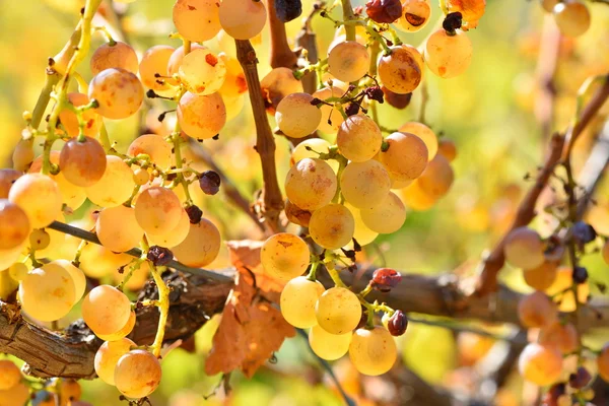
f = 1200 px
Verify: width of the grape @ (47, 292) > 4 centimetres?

No.

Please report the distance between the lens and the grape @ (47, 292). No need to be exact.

31 centimetres.

